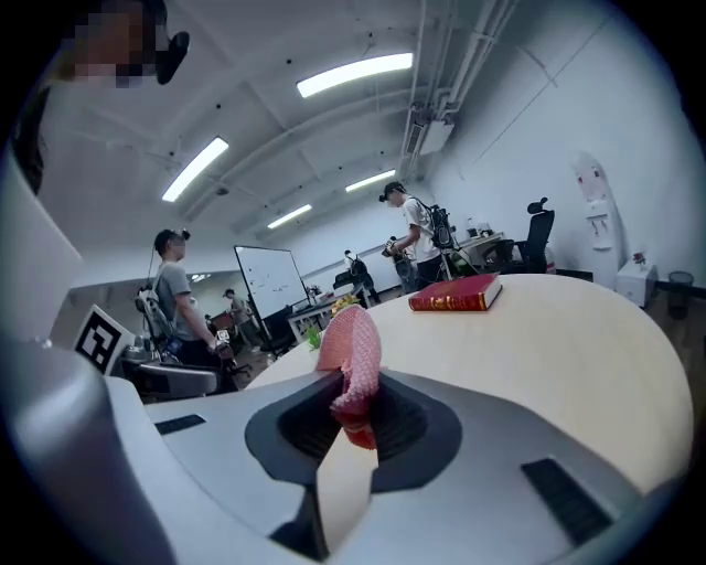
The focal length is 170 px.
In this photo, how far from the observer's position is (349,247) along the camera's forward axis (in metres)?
4.891

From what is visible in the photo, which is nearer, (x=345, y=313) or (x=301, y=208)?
(x=345, y=313)

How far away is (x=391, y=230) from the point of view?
4.833m

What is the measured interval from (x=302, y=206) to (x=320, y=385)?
448.0 cm

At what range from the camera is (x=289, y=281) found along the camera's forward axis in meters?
2.566

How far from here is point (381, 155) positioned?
136.19 inches

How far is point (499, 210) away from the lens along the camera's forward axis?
7.564 ft

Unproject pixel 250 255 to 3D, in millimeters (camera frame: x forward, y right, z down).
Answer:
(1893, -1331, -387)

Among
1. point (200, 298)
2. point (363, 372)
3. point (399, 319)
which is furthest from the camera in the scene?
point (200, 298)

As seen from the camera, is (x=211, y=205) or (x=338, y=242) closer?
(x=211, y=205)

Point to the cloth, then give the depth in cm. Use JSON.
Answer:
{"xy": [352, 351], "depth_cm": 9.2}

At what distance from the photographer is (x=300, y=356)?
22.05 inches

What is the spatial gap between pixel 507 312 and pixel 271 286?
7.722 feet

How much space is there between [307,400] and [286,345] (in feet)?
7.498

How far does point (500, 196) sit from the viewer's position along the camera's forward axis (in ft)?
7.071

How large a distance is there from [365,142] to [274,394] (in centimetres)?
422.1

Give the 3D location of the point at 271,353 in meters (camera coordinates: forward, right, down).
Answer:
(1.886, -1.058, 0.847)

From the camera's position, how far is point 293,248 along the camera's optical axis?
16.217 feet
